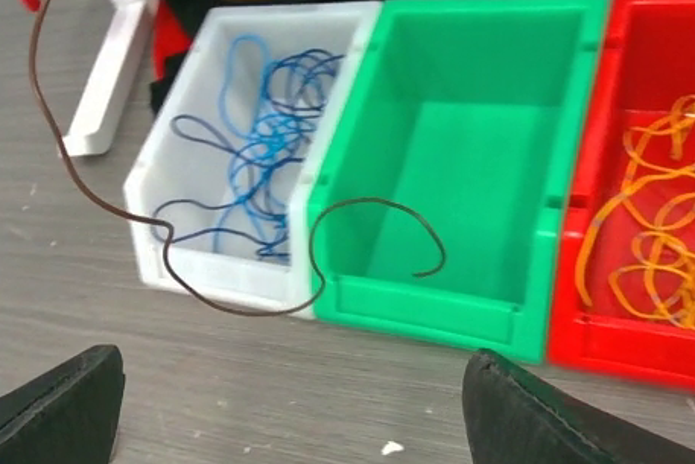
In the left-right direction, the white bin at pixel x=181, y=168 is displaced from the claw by 2.8 inches to the left.
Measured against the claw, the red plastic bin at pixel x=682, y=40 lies right.
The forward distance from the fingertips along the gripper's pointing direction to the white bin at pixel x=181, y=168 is 9.4 inches.
